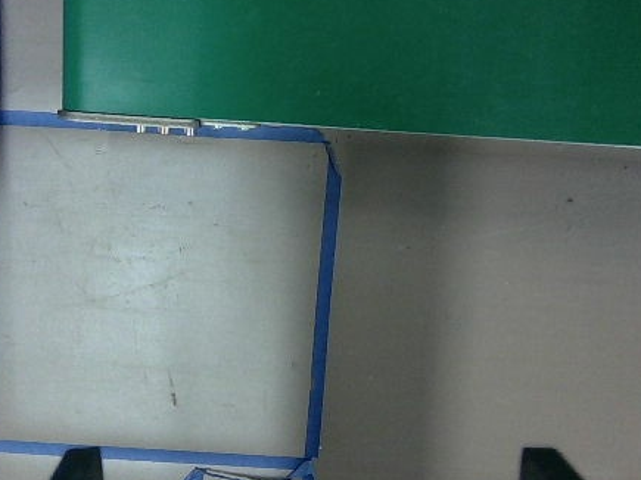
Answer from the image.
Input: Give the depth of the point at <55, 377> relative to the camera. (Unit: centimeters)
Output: 47.8 cm.
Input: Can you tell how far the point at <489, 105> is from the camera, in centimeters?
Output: 38.8 cm.
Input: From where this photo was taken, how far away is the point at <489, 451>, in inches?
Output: 20.2 in.
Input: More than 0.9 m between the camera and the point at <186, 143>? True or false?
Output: False.
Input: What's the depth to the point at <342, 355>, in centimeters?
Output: 48.9 cm.
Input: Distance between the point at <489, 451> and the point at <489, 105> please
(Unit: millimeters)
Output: 263 mm.
